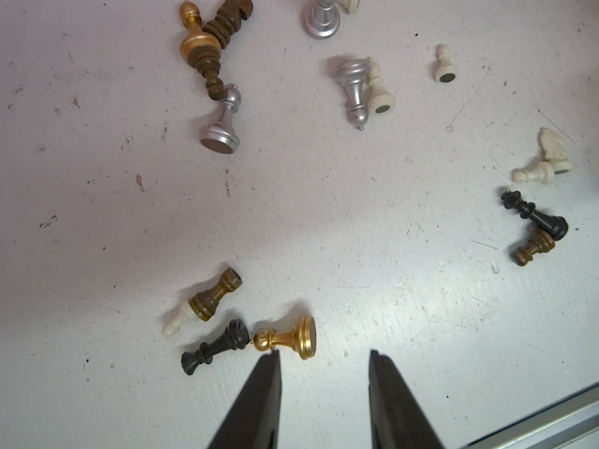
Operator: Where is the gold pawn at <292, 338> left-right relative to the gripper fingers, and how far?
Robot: Left by 1.9 centimeters.
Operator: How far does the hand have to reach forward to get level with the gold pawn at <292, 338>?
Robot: 7.9 centimeters.
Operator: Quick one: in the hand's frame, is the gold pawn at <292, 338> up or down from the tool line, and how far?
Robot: Down by 8.1 centimeters.
